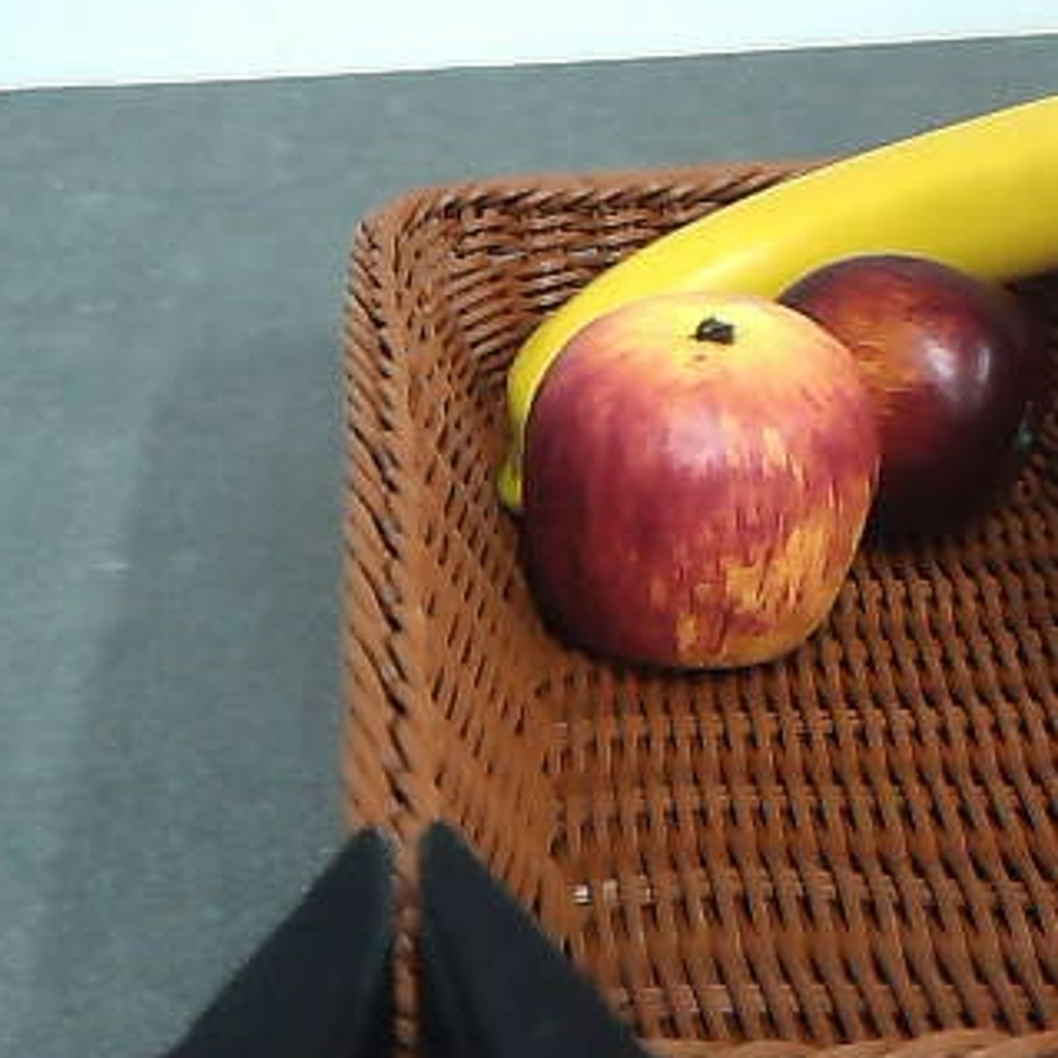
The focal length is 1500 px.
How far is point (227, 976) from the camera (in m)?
0.266
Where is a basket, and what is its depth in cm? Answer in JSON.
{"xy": [1033, 887], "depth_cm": 26.5}
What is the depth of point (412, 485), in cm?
27.9
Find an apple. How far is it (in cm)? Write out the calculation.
Pixel: (701, 426)
Endpoints: (692, 668), (707, 297)
Apparent span = sqrt((707 - 692)^2 + (668 - 297)^2) = 371 px
Actual span ≈ 7.3 cm
Distance = focal length * actual span / apparent span = 1500 * 7.3 / 371 = 29.5 cm
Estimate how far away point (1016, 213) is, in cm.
34.4
